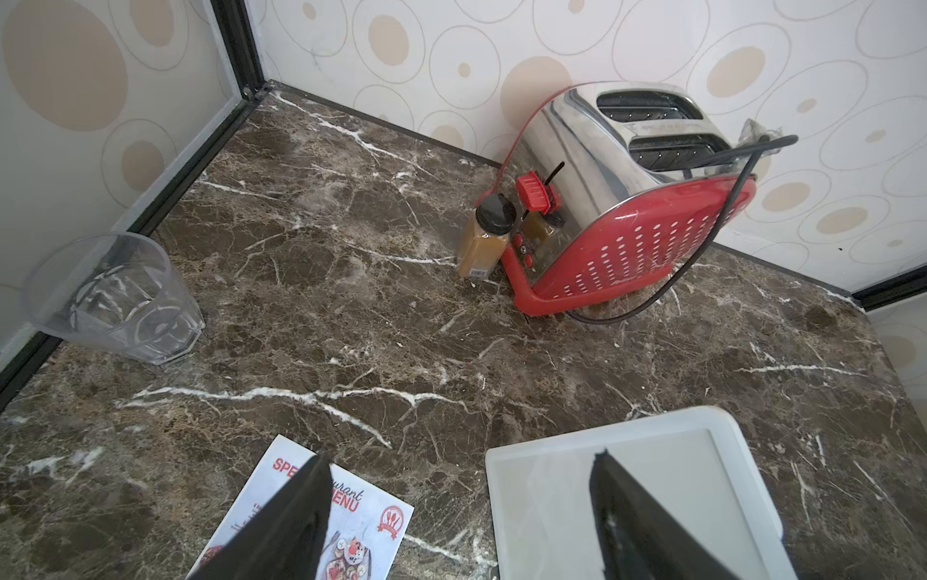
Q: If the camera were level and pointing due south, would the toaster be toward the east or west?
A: west
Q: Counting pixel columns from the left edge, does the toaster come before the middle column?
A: no
